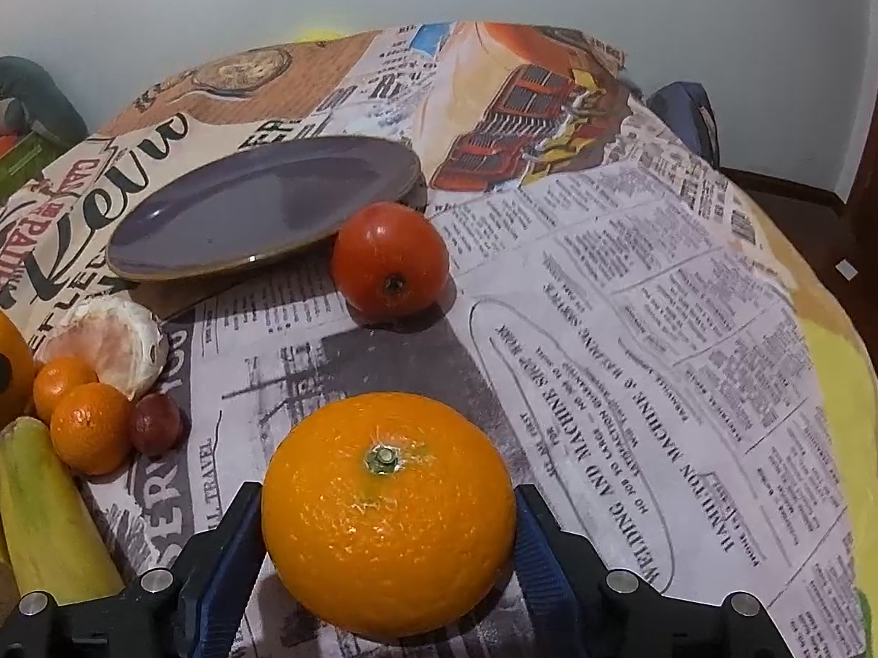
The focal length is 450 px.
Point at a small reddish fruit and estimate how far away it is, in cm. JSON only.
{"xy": [388, 267], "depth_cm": 16.5}
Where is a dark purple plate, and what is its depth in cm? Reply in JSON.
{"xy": [267, 202], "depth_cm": 26.1}
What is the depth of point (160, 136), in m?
0.361
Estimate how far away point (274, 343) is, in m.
0.185
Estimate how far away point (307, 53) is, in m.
0.463
